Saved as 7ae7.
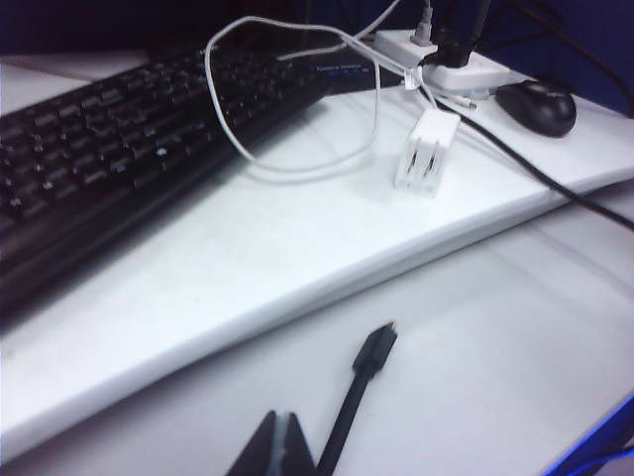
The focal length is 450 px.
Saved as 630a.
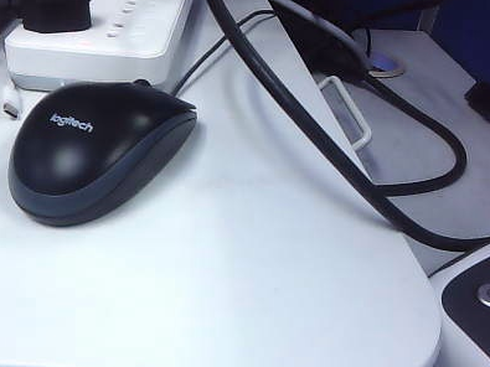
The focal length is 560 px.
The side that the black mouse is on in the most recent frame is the left.
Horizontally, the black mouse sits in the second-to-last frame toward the right.
